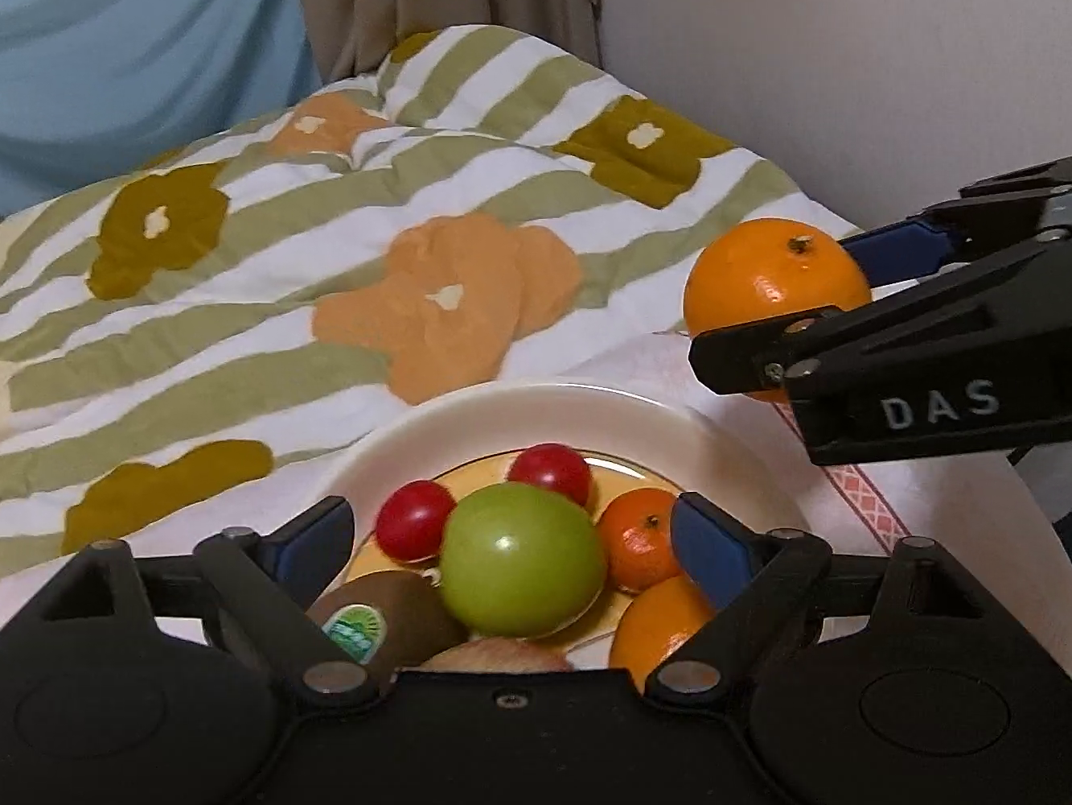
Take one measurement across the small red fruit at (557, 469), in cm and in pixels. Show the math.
Physical size ≈ 3.0 cm
Endpoints: (517, 455), (592, 482)
Size in the image = √((592 - 517)² + (482 - 455)²) = 80 px
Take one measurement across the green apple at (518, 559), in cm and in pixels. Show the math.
Physical size ≈ 5.4 cm
Endpoints: (440, 559), (605, 559)
Size in the image = 605 - 440 = 165 px
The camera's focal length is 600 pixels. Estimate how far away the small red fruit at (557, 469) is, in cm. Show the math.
Depth = focal length · physical size / size in the image = 600 · 3.0 / 80 = 22.5 cm
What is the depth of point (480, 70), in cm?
89.2
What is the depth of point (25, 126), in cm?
91.8
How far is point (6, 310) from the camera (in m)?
0.687
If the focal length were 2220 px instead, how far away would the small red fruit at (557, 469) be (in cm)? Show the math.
Depth = focal length · physical size / size in the image = 2220 · 3.0 / 80 = 83.2 cm
